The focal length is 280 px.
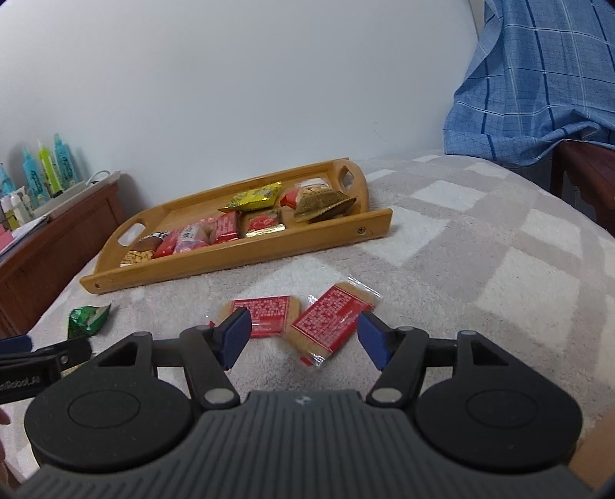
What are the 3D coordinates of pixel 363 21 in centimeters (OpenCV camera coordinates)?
(13.1, -52.6, 50.0)

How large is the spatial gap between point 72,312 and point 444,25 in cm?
88.4

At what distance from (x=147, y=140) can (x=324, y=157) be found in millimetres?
473

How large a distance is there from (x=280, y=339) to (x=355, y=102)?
0.594 metres

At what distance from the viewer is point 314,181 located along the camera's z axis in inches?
15.02

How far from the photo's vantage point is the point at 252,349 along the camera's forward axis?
18.9cm

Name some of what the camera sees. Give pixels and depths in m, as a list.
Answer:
- red pack (331, 323): 0.182 m
- blanket (480, 238): 0.235 m

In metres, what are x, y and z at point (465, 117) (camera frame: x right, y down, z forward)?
(0.362, -0.301, 0.538)

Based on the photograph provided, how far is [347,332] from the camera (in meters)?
0.177

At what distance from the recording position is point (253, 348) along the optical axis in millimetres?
188

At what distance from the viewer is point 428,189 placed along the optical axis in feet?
1.161

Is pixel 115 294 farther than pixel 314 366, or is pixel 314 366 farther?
pixel 115 294

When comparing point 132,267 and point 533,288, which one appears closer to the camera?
point 533,288

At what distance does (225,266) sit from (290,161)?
0.467m

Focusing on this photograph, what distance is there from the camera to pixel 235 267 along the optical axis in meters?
0.278

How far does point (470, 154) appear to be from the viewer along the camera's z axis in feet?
1.644

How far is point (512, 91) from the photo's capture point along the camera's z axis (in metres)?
0.440
